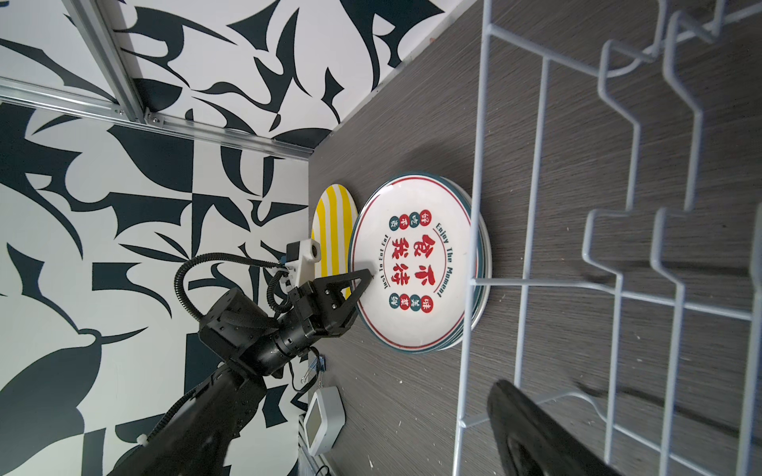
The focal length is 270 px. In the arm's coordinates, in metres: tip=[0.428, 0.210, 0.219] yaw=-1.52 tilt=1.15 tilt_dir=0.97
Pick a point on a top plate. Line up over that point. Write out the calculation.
Top plate: pixel (412, 264)
Where the gripper would land: (616, 336)
Offset right in the image ≈ -0.184 m
Offset up in the image ≈ 0.053 m
Image right, in the arm's axes = (cos(yaw), sin(yaw)) = (cos(-1.52), sin(-1.52)) = (0.051, -0.999)
Image up, in the arm's axes = (-sin(yaw), cos(yaw)) = (0.999, 0.051)
Move = offset right × image right + offset up × image up = -0.184 × (0.051, -0.999) + 0.053 × (0.999, 0.051) = (0.044, 0.187) m
Goal = tip + move = (0.428, 0.210) + (0.044, 0.187) = (0.472, 0.397) m
Length of the move = √(0.044² + 0.187²) = 0.192 m
Lined up already (within 0.02 m)? 0.192 ≥ 0.02, so no
